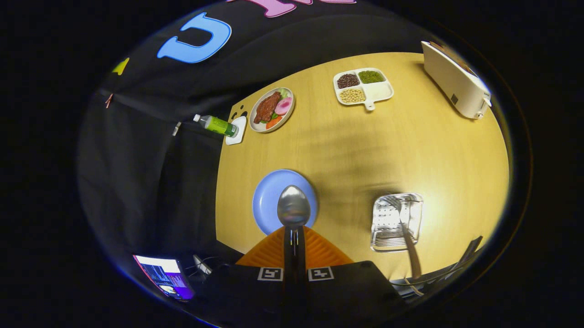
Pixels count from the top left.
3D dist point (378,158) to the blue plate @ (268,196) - 0.306 metres.
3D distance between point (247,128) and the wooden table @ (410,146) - 0.570 metres.
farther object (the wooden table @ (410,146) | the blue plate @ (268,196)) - The blue plate.
